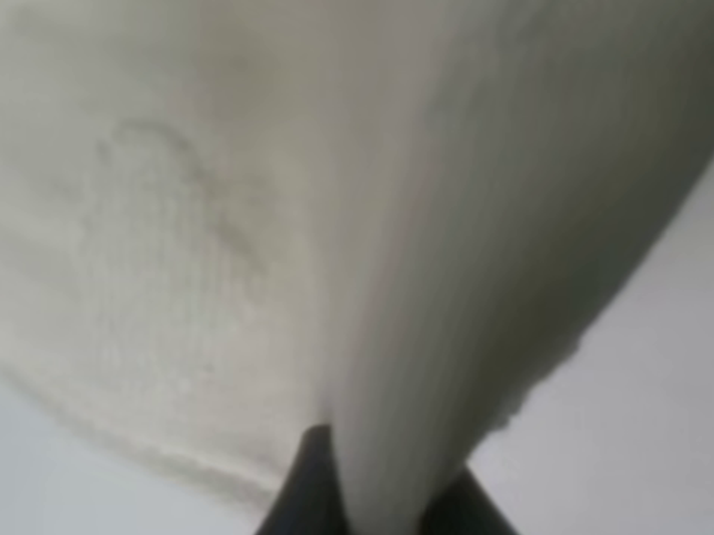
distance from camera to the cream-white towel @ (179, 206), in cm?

14 centimetres

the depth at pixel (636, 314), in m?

0.15 metres

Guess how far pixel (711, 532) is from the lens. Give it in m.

0.17 metres

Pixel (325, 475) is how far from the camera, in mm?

104 millimetres

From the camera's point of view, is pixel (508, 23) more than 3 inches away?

yes

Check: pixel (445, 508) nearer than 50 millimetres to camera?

no

